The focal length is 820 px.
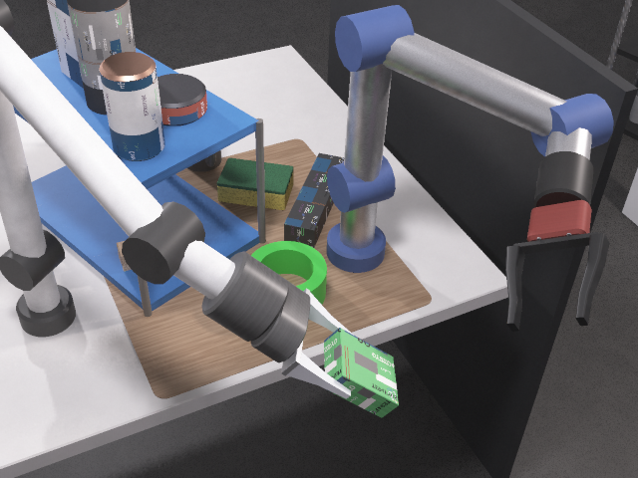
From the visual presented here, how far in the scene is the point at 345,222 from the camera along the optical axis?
1.167m

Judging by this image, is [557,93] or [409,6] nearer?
[557,93]

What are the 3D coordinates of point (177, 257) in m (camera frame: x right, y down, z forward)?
(-0.134, 0.017, 0.772)

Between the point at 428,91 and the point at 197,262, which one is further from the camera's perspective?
the point at 428,91

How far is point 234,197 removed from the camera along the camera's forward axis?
1303 mm

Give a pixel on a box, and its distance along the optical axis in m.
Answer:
(311, 203), 1.261 m

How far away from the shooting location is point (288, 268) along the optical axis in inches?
46.84

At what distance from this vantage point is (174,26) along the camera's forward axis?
119.10 inches

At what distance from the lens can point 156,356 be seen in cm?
107.4

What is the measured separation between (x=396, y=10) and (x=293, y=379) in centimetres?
103.1

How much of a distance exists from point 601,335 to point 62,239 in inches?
50.76

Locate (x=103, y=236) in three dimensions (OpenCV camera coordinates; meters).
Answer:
(-0.324, -0.004, 1.225)

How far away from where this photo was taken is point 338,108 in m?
1.537

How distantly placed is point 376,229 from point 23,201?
50.8 centimetres

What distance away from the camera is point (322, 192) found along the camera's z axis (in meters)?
1.282

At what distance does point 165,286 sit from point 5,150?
323mm

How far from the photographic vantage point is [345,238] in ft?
3.892

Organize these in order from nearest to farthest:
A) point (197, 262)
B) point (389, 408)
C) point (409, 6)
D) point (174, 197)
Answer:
point (197, 262) → point (389, 408) → point (174, 197) → point (409, 6)
